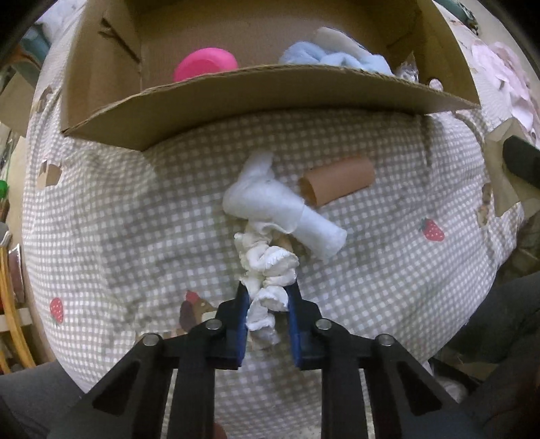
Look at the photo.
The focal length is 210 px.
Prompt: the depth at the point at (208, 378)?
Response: approximately 2.0 inches

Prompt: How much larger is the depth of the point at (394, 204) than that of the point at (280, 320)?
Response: approximately 1.0 inches

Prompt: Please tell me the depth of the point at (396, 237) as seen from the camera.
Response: approximately 5.2 inches

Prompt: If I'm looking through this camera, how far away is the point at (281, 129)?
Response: approximately 5.0 inches

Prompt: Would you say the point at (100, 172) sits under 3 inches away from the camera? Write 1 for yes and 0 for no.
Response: 0

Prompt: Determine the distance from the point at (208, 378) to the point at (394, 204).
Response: approximately 6.1 inches

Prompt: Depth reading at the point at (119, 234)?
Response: approximately 4.3 inches

